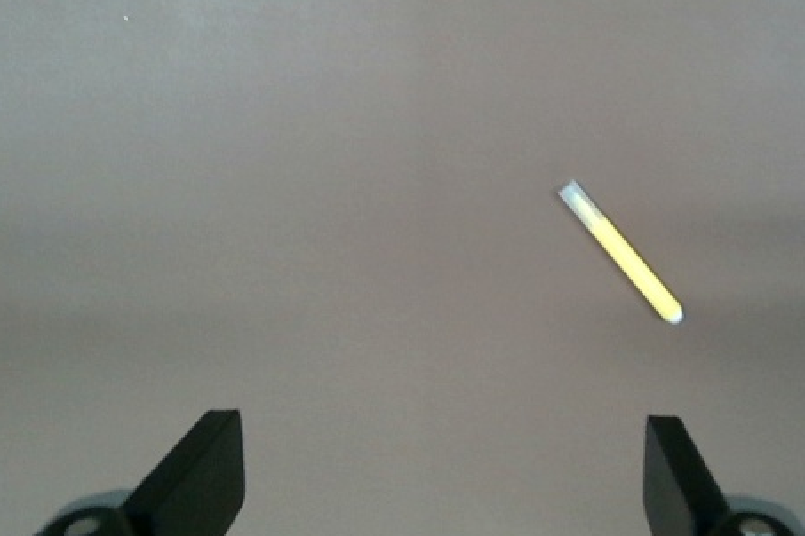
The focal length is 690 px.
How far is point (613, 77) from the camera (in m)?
0.499
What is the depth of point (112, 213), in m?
0.526
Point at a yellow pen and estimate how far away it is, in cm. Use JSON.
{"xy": [621, 254], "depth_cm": 50.8}
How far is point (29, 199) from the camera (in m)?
0.527
